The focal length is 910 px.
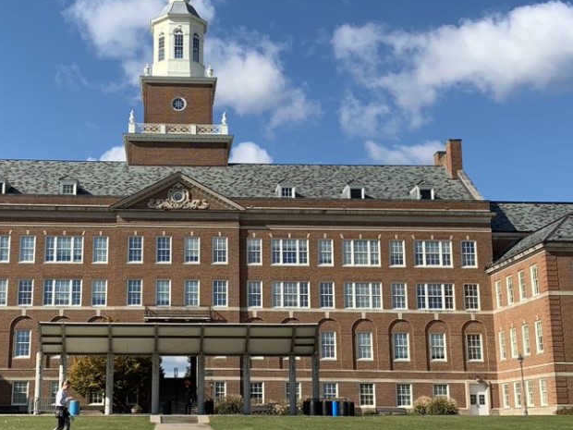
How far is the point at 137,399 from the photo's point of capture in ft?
182

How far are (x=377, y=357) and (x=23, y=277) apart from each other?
24.2m

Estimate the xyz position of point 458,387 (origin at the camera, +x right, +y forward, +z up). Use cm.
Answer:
(1138, 6127, -1148)

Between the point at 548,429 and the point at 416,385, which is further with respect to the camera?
the point at 416,385

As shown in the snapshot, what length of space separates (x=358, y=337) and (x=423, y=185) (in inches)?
491

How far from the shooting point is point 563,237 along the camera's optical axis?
5345 cm

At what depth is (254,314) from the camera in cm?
6079

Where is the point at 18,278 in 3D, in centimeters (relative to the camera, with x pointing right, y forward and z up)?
(-1782, 5939, -423)

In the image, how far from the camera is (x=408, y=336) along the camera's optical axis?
62.1 metres

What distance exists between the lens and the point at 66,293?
59.6m

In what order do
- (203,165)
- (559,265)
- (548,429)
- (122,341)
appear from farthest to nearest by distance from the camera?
(203,165)
(559,265)
(122,341)
(548,429)

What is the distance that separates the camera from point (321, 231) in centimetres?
6294

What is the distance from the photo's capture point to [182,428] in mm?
30837

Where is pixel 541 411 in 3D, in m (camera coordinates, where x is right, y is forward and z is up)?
(14.78, 54.16, -11.50)

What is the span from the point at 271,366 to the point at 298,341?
17.6 m

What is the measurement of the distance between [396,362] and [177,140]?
75.1 ft

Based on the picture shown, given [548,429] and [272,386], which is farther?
[272,386]

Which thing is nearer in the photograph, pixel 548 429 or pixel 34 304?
pixel 548 429

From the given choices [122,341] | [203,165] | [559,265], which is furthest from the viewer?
[203,165]

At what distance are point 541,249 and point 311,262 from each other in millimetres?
15501

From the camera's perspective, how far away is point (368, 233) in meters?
63.2

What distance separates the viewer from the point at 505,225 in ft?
221

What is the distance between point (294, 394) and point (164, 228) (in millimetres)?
20618
